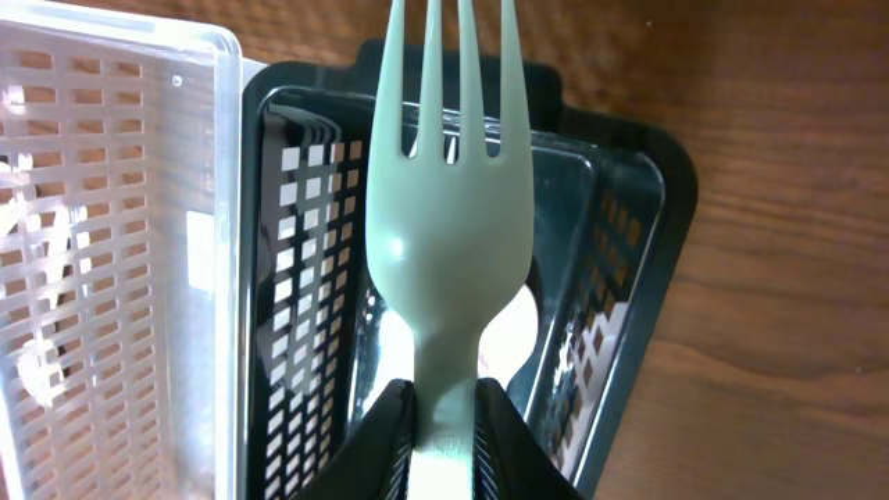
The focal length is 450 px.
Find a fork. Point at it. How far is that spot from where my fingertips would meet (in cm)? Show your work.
Where the fingertips would meet: at (439, 413), depth ≈ 9.5 cm
Fork: at (449, 236), depth ≈ 9.3 cm
Forward = object depth - fingertip depth = 9.3 - 9.5 = -0.2 cm
Right of the fingertips ≈ 0.2 cm
Down from the fingertips ≈ -3.7 cm
Total distance = sqrt(forward^2 + right^2 + down^2) = sqrt((-0.2)^2 + 0.2^2 + (-3.7)^2) = 3.7 cm
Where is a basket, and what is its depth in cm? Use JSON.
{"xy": [591, 188], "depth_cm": 19.3}
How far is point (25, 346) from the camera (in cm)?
19.3
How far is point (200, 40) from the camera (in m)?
0.125
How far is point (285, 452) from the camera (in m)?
0.200
